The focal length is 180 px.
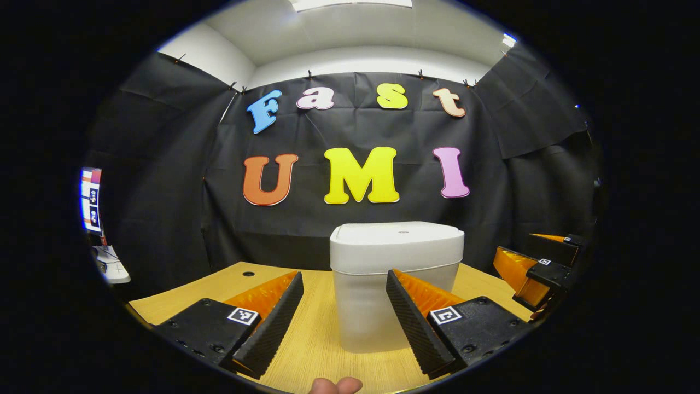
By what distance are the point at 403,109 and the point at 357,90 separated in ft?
0.976

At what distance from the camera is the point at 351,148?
0.793 m

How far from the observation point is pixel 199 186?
668 millimetres

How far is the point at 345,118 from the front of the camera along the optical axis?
81.2 cm

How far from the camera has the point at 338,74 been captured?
847 millimetres

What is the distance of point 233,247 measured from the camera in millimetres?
734

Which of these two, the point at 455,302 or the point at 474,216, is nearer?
the point at 455,302

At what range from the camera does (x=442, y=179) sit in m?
0.732

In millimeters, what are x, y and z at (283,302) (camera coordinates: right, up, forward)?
(-41, -74, 89)

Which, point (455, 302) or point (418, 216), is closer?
point (455, 302)

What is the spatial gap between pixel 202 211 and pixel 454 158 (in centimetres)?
132.7

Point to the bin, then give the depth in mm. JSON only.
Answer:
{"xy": [368, 306], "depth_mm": 205}

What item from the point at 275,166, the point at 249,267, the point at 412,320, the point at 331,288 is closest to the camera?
the point at 412,320

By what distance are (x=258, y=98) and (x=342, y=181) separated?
872 mm

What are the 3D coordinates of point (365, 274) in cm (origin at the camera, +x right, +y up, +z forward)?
(2.2, -10.3, 19.8)

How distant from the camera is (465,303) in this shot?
2.60 inches

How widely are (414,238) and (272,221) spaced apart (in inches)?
27.31

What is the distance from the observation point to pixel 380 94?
825mm
